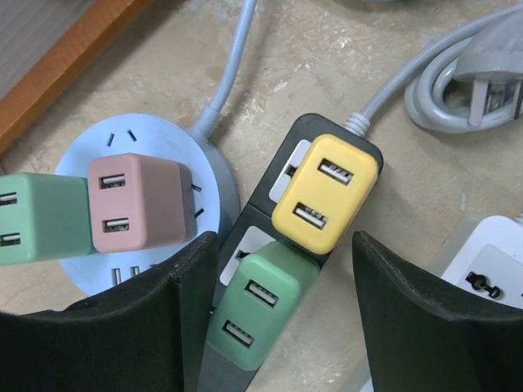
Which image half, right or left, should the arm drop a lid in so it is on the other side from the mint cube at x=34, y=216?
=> Right.
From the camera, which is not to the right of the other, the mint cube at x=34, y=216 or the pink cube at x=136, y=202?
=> The mint cube.
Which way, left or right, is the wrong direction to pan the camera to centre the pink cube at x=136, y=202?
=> Right.
